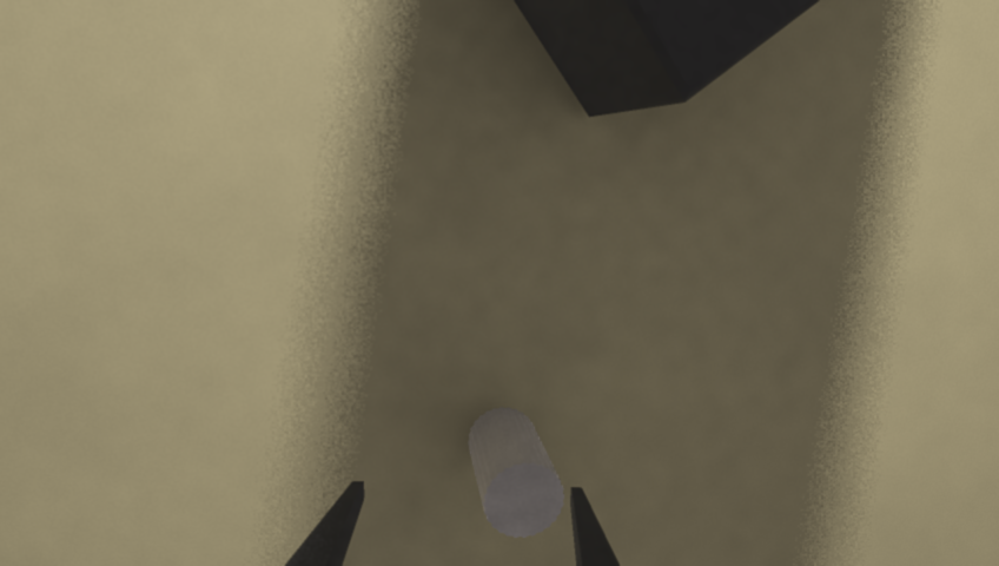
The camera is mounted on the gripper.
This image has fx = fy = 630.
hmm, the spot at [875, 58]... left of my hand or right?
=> Should be right.
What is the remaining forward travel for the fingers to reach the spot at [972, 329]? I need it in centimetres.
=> Estimated 6.3 centimetres.
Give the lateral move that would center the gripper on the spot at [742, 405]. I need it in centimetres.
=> Close to 7.4 centimetres right.
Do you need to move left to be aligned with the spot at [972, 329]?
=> no
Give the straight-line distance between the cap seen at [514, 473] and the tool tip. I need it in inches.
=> Estimated at 0.4 inches.
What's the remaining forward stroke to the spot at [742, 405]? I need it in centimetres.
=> Something like 4.7 centimetres.
